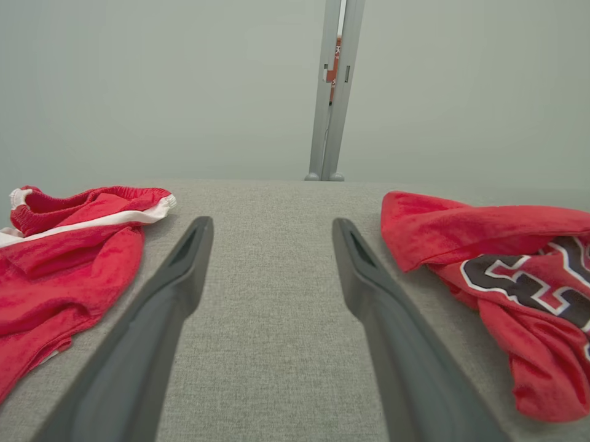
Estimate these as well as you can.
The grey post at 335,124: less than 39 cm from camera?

No

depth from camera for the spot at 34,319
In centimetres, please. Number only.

18.9

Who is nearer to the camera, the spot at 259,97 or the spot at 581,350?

spot at 581,350

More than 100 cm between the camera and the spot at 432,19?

No

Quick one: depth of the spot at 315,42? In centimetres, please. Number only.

62.1

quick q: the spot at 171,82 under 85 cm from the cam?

Yes

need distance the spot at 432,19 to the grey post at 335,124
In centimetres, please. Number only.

28.4

